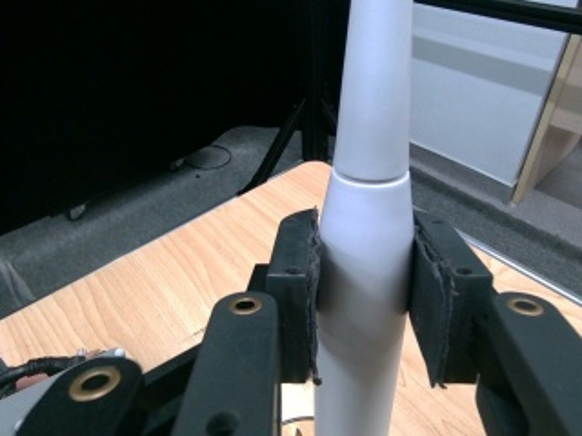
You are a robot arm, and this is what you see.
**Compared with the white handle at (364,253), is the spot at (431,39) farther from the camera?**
yes

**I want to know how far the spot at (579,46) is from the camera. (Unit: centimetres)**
101.6 cm

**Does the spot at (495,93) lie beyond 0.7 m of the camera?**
yes

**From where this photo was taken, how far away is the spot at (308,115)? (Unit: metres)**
1.483 m

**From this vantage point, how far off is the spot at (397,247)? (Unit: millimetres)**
88 mm

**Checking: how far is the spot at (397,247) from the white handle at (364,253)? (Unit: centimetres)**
0.8 cm

